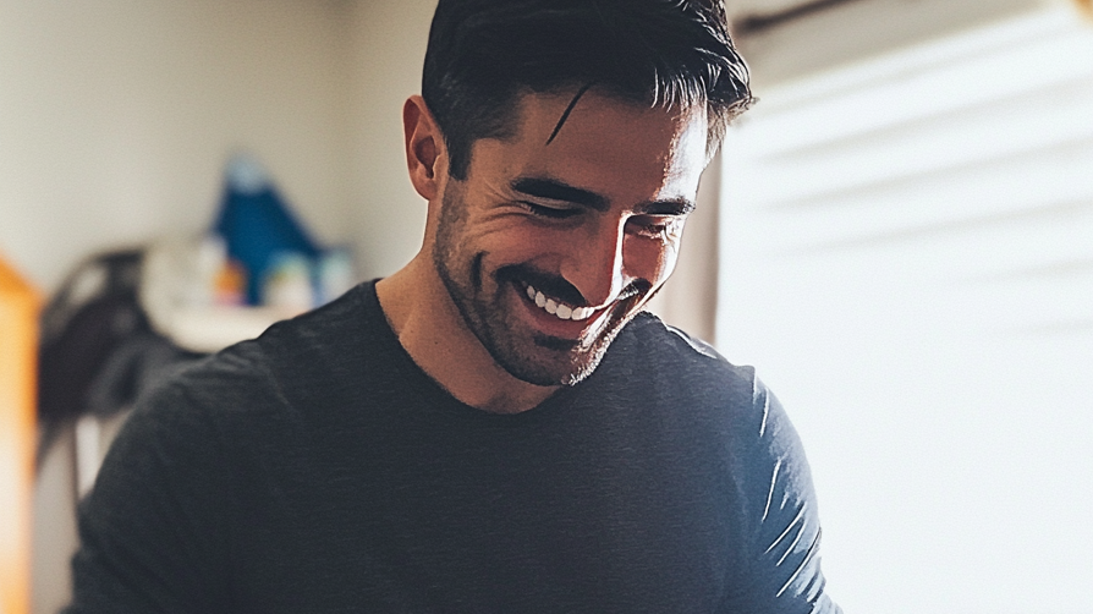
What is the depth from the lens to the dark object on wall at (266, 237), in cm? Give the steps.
Edges: (236, 157), (311, 261)
Physical size across the line of sight ≈ 32.3 cm
Size in pixels = sqrt((311 - 236)^2 + (261 - 157)^2) = 128 px
Focal length ≈ 1410 px
Depth = focal length * physical size / size in pixels = 1410 * 32.3 / 128 = 355.8 cm
